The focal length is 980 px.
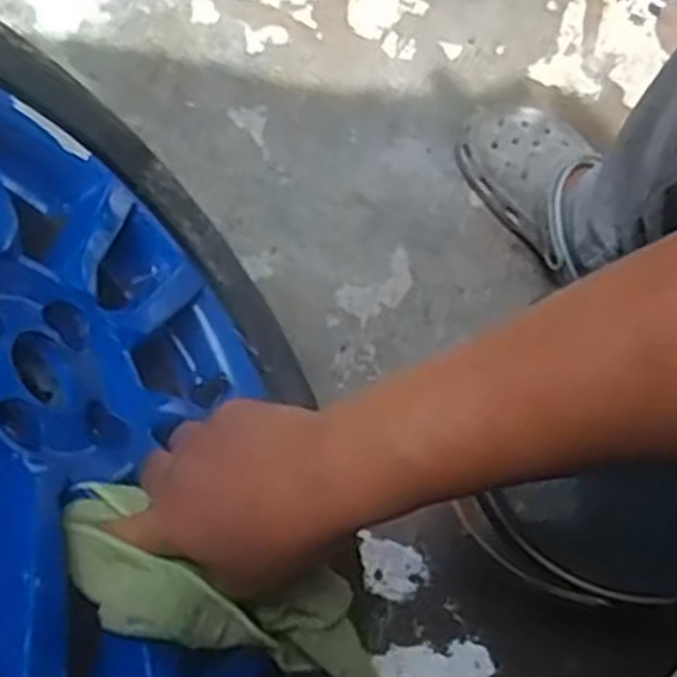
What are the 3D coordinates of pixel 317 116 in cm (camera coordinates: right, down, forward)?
(-2.4, -24.4, 108.3)

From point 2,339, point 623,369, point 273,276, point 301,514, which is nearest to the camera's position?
point 623,369

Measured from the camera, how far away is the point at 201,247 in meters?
0.801

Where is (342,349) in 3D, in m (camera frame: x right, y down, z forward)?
(0.004, 0.011, 0.974)

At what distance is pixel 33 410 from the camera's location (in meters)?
0.556

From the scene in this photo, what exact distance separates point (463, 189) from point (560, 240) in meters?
0.144

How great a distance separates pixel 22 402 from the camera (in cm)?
55.1

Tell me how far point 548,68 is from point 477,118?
0.410 ft

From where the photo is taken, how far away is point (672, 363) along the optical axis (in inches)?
14.77

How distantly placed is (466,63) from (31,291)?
0.661 m

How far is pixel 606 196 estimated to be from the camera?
81.1cm

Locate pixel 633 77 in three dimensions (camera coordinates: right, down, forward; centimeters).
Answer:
(32.7, -28.9, 109.7)

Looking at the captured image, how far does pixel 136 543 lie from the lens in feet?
1.641

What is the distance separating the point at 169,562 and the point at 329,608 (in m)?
0.114

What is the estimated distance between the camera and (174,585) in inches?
19.54

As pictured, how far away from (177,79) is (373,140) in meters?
0.230

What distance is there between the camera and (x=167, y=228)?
77.2cm

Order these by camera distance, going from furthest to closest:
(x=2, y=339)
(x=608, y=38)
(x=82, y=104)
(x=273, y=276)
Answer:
(x=608, y=38), (x=273, y=276), (x=82, y=104), (x=2, y=339)

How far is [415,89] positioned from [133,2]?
0.342 meters

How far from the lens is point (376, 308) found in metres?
0.985

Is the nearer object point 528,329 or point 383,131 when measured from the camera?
point 528,329

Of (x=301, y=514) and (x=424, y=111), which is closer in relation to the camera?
(x=301, y=514)
